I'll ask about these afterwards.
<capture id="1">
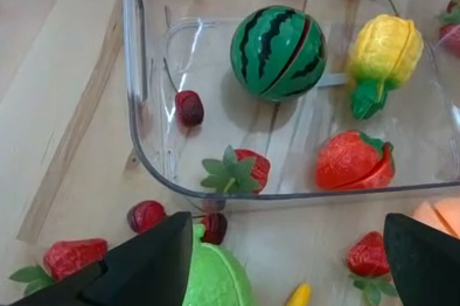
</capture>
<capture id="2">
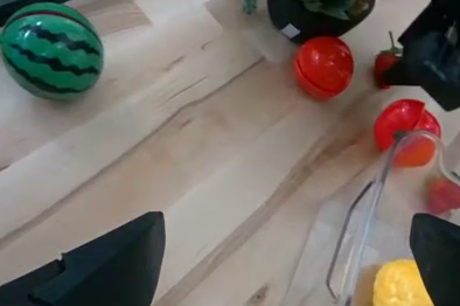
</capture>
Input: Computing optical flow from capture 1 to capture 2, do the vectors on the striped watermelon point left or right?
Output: left
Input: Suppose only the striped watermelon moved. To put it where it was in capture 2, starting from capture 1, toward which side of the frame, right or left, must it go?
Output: left
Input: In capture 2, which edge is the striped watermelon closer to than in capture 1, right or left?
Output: left
